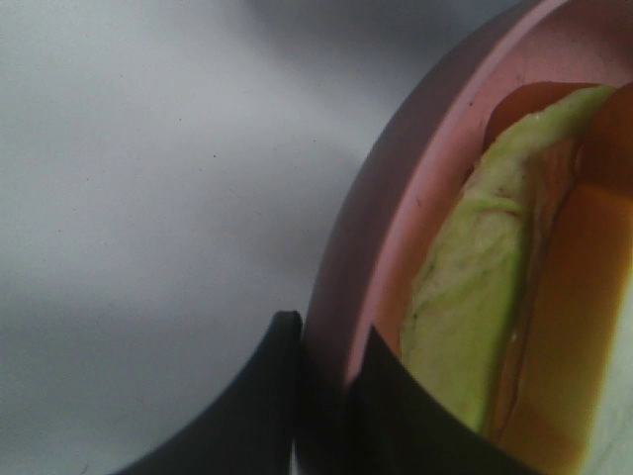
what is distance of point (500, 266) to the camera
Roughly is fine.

124mm

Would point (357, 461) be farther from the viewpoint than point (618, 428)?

no

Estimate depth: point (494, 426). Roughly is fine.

125mm

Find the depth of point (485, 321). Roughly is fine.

125mm

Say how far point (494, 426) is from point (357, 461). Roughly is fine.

61mm

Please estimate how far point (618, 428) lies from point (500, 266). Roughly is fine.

48mm

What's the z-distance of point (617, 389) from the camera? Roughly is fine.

115mm

